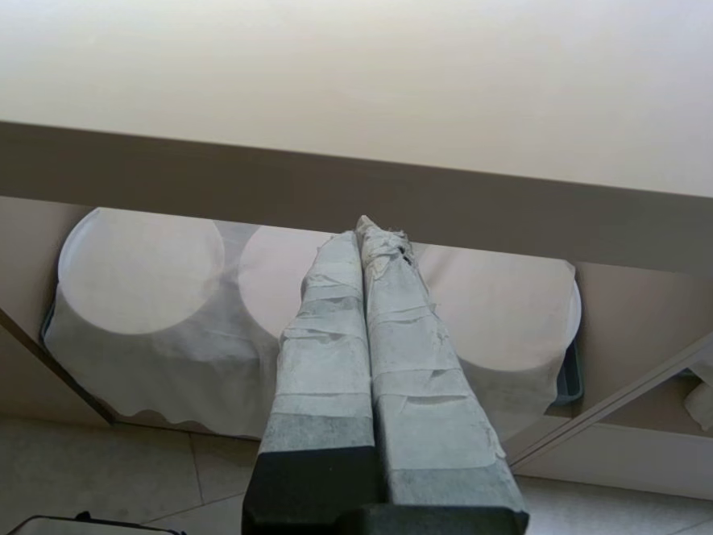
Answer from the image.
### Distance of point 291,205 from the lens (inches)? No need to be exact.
15in

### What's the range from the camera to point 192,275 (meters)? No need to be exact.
0.77m

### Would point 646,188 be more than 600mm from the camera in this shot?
No

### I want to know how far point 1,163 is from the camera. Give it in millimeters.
369mm

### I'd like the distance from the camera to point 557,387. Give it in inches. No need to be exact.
29in

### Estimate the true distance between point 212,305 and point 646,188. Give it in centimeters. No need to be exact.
58cm

